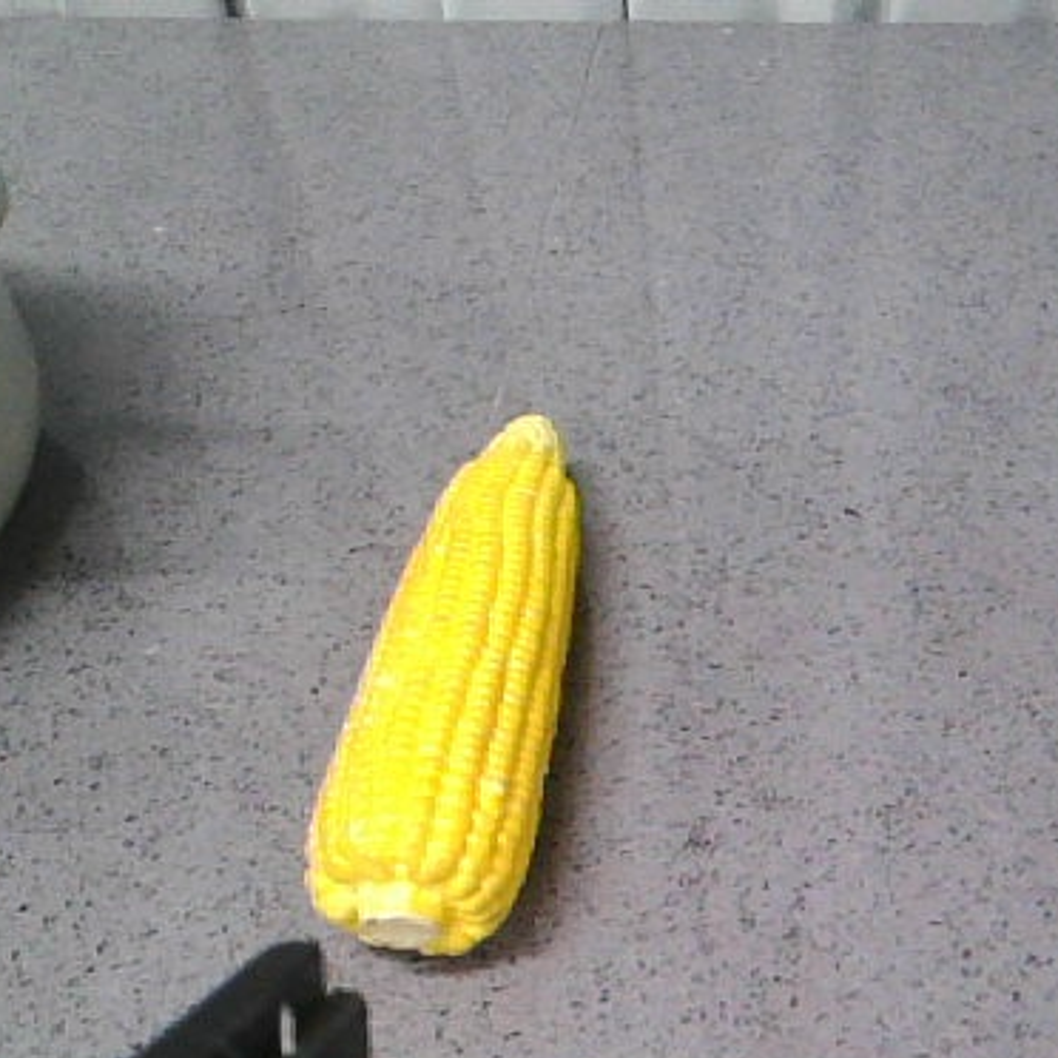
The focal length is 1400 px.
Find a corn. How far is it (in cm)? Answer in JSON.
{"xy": [430, 794], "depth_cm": 31.5}
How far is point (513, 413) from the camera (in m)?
0.486
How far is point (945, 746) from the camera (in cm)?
38.1
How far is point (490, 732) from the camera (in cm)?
33.2
